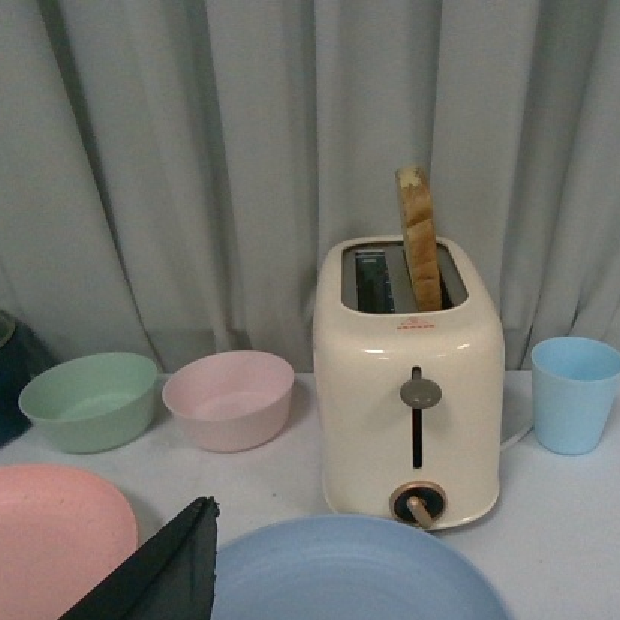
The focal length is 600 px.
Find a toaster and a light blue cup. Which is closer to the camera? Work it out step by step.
Toaster: at (409, 381), depth: about 35.3 cm
Light blue cup: at (562, 418), depth: about 49.5 cm
Depths: 35.3 < 49.5
Closer to the camera: toaster
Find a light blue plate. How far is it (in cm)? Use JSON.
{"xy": [346, 614], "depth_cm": 37.3}
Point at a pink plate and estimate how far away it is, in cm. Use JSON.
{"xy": [9, 542], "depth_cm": 43.3}
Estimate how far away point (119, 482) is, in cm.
49.8
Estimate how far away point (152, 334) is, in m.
0.608
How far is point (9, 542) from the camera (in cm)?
43.3
